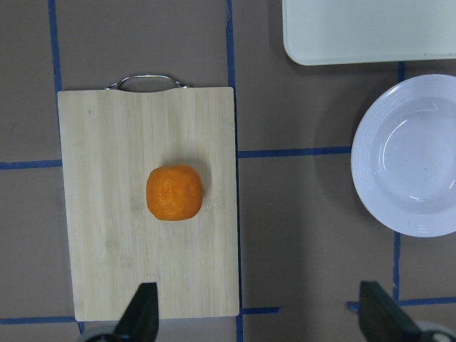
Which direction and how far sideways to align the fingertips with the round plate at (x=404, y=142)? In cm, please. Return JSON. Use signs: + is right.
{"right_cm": 23.8}

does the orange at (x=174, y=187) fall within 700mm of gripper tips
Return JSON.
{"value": true}

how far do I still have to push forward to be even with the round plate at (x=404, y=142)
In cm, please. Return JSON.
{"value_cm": 32.0}

